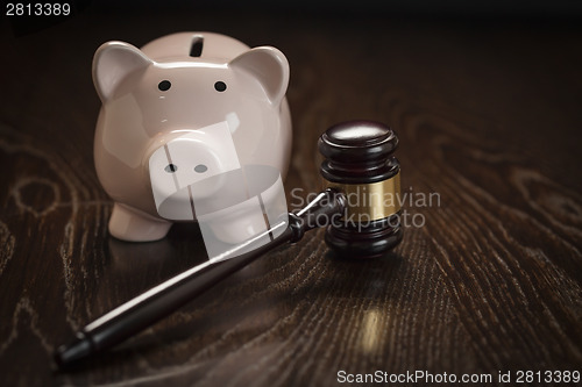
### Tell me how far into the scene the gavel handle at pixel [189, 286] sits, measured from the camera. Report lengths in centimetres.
It's roughly 66.5 centimetres from the lens.

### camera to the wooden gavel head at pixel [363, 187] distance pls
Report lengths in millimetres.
It's roughly 743 millimetres from the lens.

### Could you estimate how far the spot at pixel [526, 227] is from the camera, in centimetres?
About 82.7 centimetres from the camera.

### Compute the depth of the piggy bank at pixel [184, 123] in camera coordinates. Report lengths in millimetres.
Maybe 737 millimetres.

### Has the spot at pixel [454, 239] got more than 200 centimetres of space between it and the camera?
no

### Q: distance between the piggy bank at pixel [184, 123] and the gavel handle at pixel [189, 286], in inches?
About 4.9 inches, straight-line.

